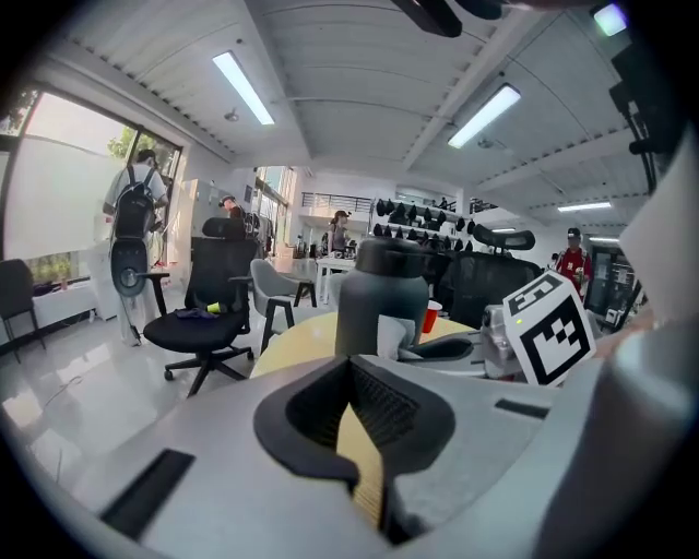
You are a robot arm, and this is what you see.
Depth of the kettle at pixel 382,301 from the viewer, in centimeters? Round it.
19 cm.
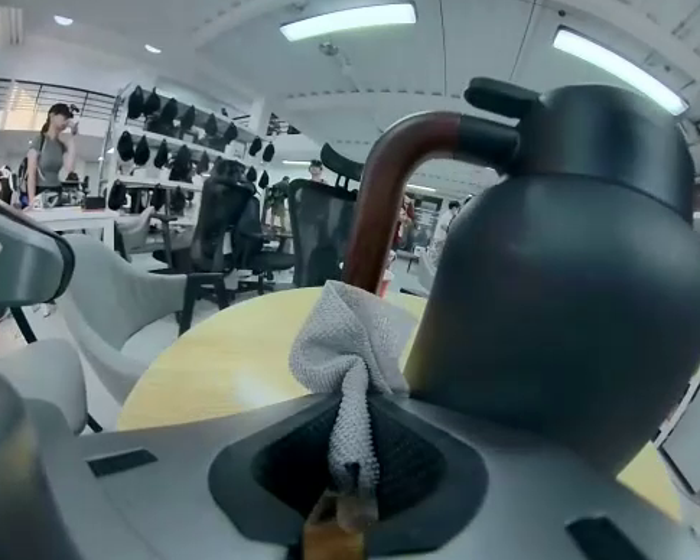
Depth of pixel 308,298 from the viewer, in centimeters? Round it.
37 cm.
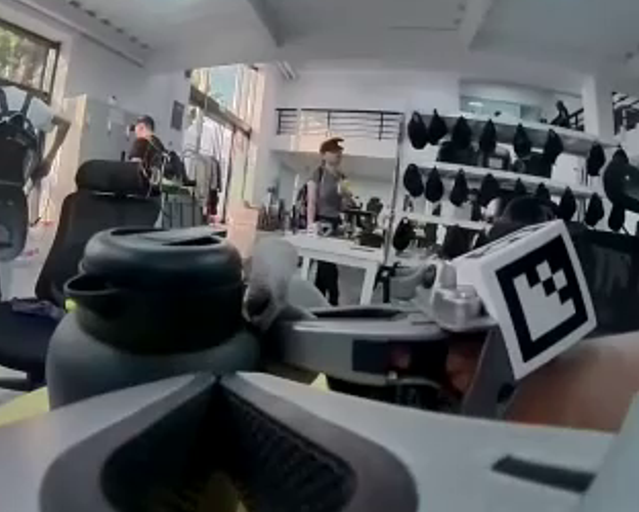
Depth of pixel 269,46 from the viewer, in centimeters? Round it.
309 cm.
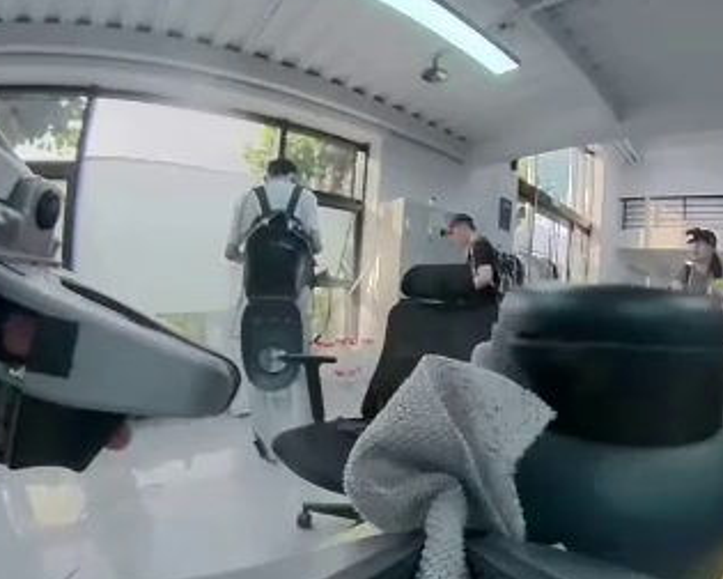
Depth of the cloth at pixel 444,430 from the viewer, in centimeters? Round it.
9 cm.
